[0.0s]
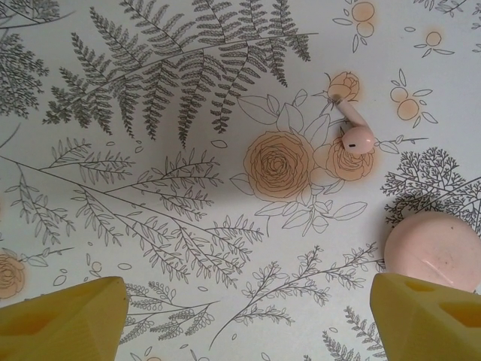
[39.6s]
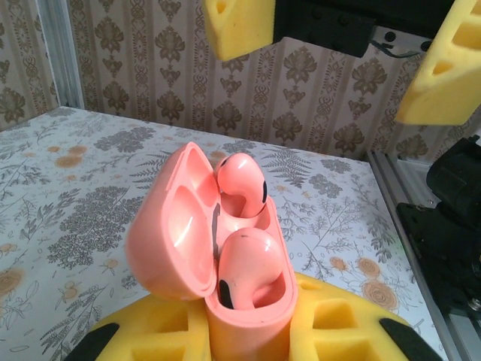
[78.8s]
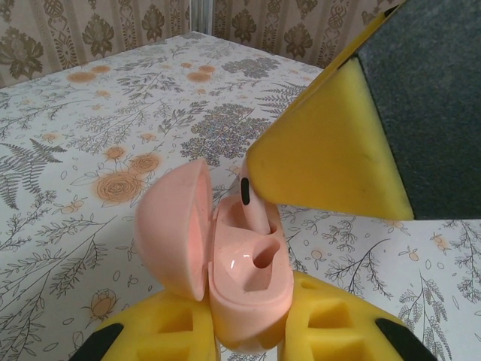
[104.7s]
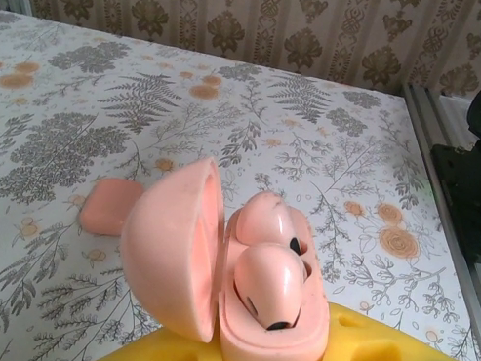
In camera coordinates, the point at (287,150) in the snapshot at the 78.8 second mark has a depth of 7 centimeters.
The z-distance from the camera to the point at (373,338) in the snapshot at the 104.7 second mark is 7 centimeters.
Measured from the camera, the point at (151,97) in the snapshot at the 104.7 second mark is 51 centimeters away.
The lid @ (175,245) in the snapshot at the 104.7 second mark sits 6 centimeters from the camera.
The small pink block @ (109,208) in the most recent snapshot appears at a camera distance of 32 centimeters.
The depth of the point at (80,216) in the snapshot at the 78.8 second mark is 25 centimeters.
